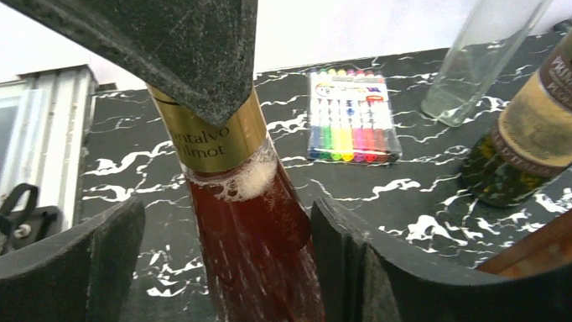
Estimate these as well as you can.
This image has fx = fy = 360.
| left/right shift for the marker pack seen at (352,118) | 13.8 centimeters right |
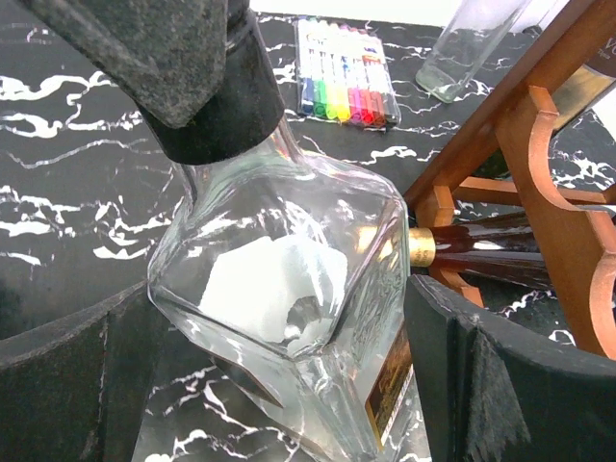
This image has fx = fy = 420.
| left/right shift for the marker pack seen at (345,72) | 4.8 centimeters right |
